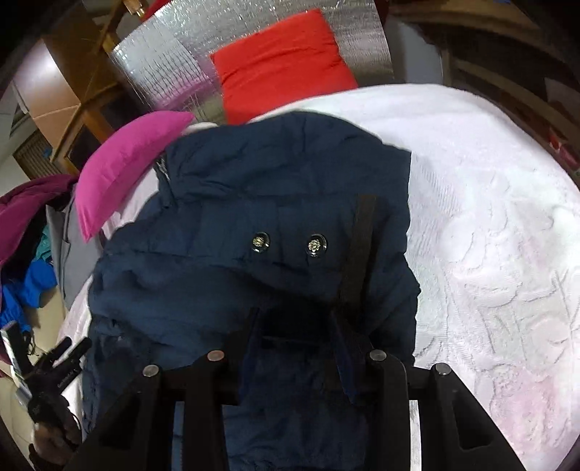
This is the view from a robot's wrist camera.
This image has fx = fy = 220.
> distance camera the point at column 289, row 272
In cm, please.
13.5
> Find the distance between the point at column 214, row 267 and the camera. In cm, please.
15.8
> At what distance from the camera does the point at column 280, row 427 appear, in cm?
9.9
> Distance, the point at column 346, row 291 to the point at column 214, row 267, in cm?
9.8
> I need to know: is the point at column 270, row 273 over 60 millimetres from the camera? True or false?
True
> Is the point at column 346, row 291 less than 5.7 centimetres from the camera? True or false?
False
